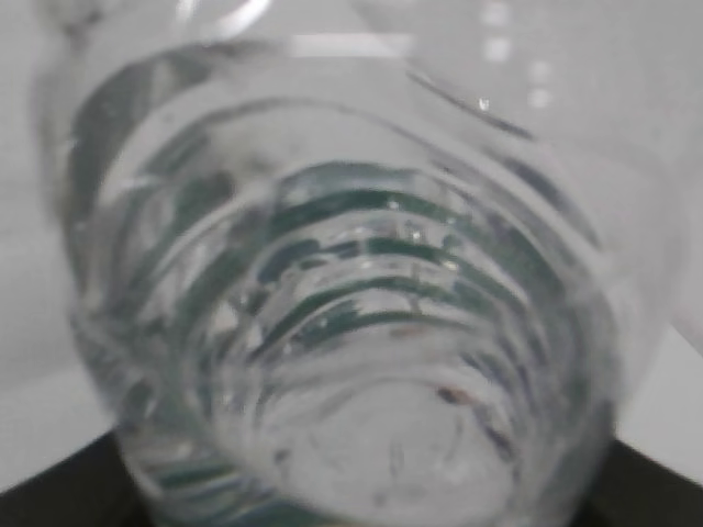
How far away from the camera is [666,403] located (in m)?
0.402

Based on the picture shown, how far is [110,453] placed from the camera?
0.247 feet

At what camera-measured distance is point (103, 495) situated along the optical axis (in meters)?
0.064

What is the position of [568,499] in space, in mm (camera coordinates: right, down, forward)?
(26, 31, 65)

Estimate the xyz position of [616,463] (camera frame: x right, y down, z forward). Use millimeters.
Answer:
(34, 28, 70)

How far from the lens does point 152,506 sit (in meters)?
0.069

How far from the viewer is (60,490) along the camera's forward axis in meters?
0.066

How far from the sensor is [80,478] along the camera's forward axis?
69mm

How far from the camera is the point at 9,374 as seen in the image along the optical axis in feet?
0.924

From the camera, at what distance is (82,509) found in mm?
61

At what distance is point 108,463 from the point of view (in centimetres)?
7.2

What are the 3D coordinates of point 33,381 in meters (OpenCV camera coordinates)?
(-0.167, 0.072, 0.284)
